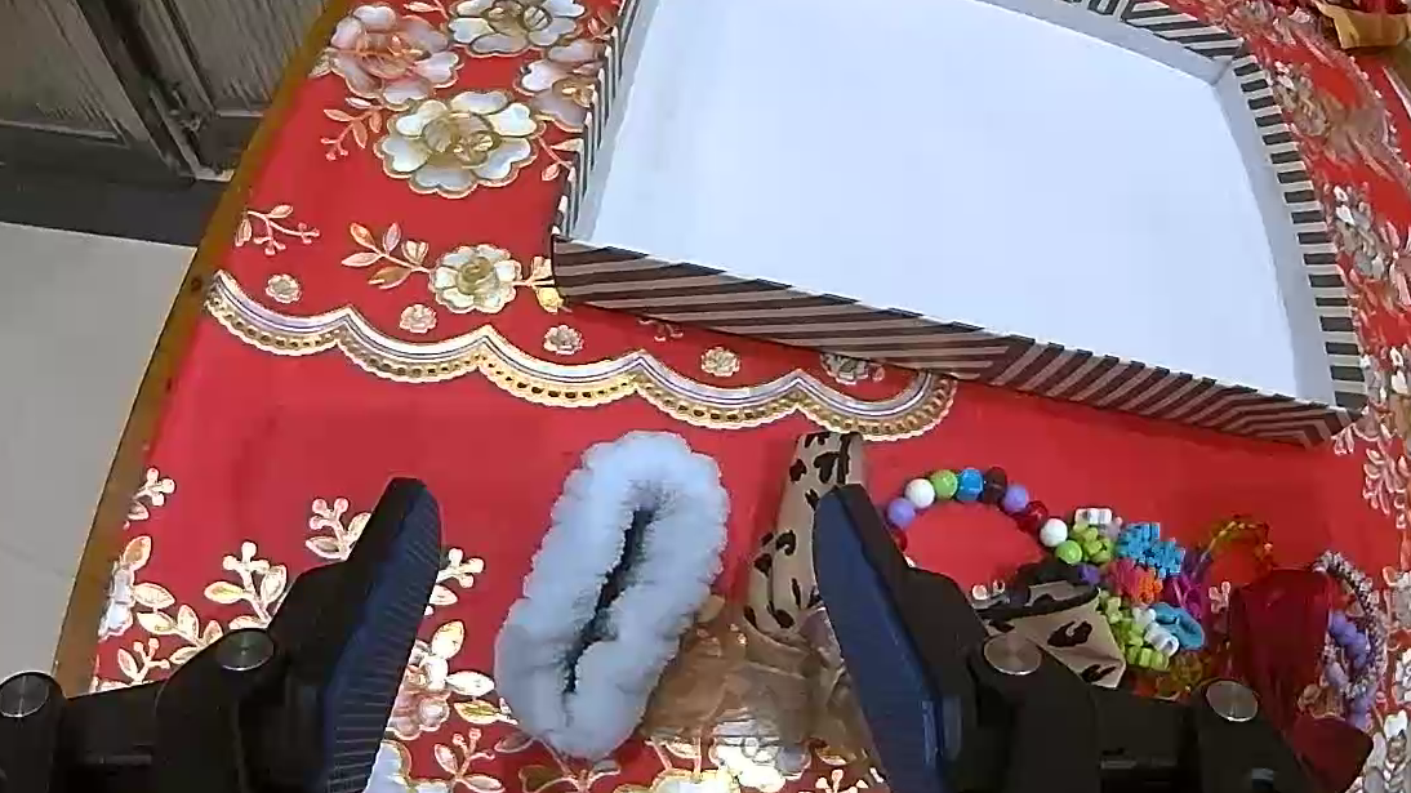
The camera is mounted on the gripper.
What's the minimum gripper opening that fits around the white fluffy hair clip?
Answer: 40 mm
